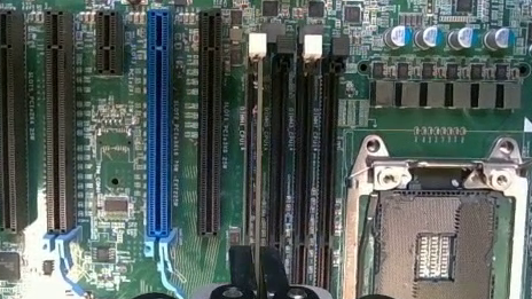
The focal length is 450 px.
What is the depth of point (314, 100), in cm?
18.4
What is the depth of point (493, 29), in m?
0.18
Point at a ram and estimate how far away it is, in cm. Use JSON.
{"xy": [255, 174], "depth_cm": 18.7}
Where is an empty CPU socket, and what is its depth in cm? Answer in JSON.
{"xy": [440, 254], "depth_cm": 18.9}
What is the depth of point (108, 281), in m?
0.19
